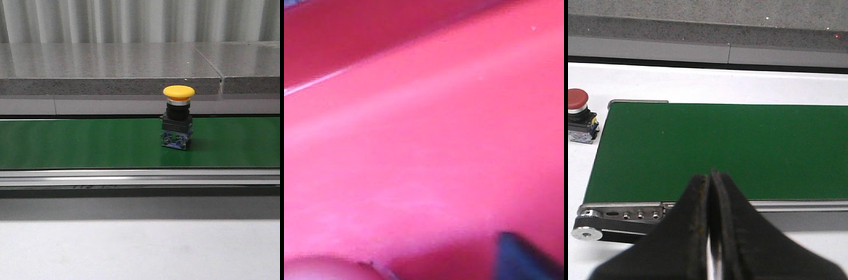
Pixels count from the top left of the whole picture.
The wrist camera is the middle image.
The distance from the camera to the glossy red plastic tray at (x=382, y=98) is 19.0 cm.
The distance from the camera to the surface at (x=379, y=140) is 18.6 cm.
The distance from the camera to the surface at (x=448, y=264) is 17.0 cm.
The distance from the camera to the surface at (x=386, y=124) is 18.7 cm.
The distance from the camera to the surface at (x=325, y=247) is 17.7 cm.
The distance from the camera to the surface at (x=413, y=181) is 18.0 cm.
